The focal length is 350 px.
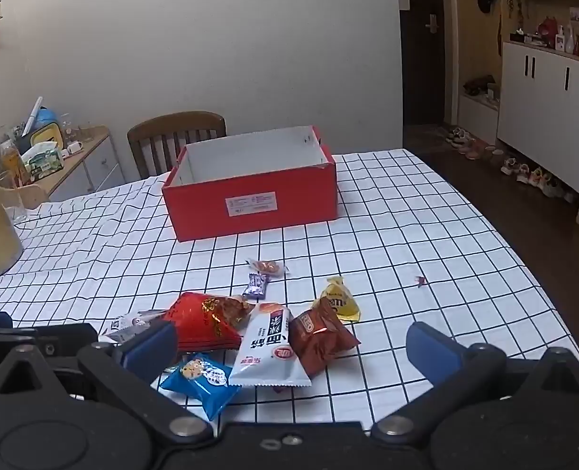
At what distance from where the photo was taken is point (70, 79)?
3.840 ft

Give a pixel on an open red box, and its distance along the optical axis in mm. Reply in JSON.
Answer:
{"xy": [254, 199], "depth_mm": 556}

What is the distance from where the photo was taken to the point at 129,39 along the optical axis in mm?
1134

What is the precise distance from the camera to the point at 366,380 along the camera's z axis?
1.106ft

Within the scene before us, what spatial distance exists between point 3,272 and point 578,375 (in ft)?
2.838

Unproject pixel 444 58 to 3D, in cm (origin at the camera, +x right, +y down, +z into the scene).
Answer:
(142.0, -163.7, 274.4)

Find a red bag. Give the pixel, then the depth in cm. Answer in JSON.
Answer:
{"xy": [206, 320], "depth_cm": 35.1}

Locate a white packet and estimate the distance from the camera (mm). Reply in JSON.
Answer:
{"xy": [270, 346], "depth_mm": 308}

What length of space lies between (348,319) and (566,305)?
4.685ft

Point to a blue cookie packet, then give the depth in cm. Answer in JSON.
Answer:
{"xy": [199, 379], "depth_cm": 31.7}

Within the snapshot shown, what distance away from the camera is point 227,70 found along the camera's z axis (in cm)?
127.3

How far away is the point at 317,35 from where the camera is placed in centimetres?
123.0

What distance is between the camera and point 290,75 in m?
1.315

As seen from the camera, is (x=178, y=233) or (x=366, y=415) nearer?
(x=366, y=415)

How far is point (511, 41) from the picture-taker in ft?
6.111

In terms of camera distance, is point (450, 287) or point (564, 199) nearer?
point (450, 287)

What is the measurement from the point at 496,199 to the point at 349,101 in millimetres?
1270

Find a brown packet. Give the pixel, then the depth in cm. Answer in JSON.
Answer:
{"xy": [320, 337], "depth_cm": 32.7}

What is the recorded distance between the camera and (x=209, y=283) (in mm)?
495

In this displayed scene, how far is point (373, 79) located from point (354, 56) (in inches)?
5.15

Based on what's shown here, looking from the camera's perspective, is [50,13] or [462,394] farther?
[50,13]

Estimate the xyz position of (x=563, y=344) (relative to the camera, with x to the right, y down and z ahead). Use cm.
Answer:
(32.7, 12.9, 31.2)
